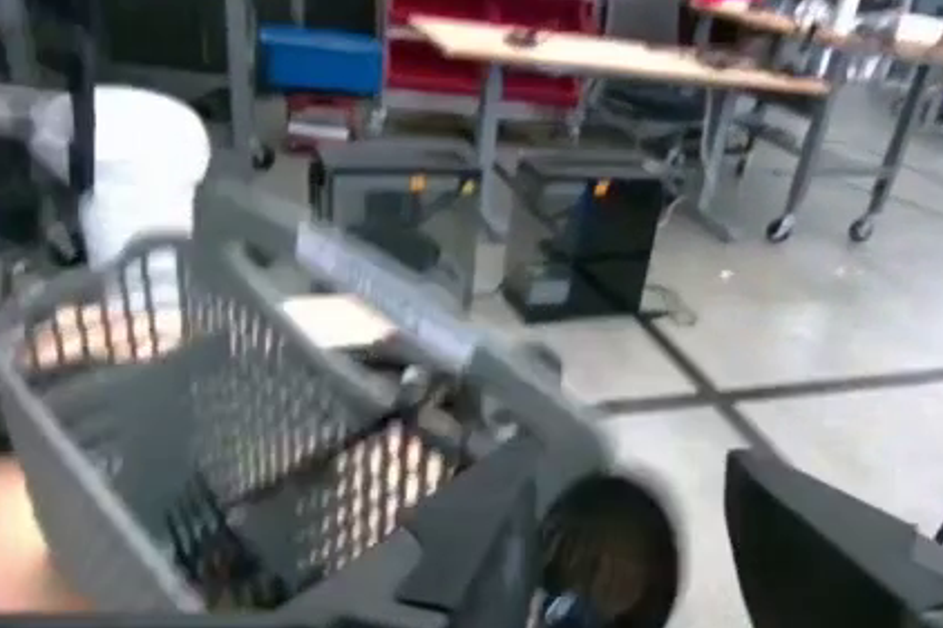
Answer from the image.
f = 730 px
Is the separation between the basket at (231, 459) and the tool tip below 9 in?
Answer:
No
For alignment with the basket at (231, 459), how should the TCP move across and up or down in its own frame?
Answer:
6.8 in left / 4.7 in down
